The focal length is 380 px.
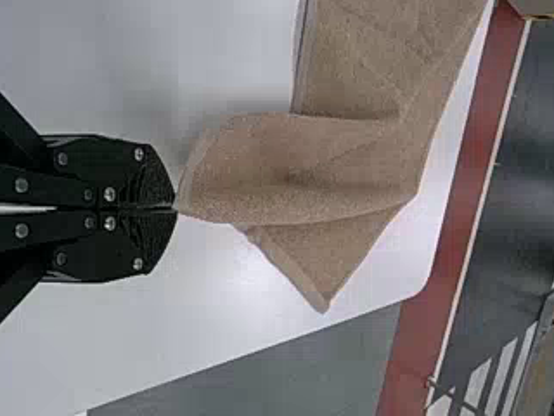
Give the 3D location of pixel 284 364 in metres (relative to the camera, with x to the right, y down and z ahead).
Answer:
(0.038, 0.718, 1.721)

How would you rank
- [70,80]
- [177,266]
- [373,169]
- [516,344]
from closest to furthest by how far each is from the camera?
[70,80] → [177,266] → [373,169] → [516,344]

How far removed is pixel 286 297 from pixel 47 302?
224 mm

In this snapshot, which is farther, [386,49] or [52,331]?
[386,49]

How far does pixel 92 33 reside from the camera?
250 millimetres

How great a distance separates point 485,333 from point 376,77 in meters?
4.222

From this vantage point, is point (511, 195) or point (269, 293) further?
point (511, 195)

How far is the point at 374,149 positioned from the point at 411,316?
7.739 ft

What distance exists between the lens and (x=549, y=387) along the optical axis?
7.494 m

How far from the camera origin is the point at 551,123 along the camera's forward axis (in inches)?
137.43

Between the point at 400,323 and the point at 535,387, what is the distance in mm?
6015

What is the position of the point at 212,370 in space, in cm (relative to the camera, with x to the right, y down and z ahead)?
(-24.5, 61.7, 144.8)

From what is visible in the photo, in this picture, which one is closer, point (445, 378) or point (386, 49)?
point (386, 49)

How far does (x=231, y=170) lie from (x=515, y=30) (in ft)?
9.711

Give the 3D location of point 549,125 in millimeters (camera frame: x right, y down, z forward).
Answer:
(2673, -807, 3484)

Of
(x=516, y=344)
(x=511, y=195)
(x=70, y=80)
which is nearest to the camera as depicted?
(x=70, y=80)

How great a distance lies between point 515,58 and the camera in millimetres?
2564

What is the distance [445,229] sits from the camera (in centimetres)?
251.4

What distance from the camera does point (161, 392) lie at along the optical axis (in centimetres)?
132.3

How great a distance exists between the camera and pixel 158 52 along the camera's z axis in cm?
27.4

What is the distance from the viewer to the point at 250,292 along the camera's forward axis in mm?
380

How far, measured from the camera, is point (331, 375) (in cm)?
200.6

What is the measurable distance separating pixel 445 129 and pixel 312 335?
1463 mm
